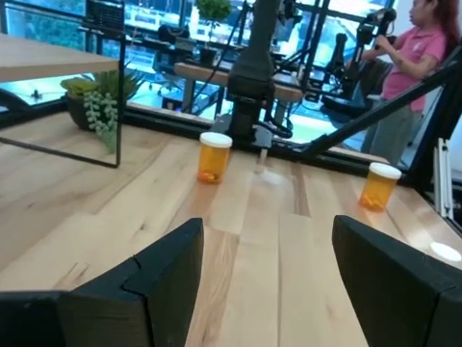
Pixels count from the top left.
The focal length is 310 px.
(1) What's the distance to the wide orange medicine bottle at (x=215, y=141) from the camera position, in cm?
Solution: 43.3 cm
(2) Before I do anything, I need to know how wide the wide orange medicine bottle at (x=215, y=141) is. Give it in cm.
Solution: 4.0 cm
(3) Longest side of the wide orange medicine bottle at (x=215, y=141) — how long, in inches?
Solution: 2.8 in
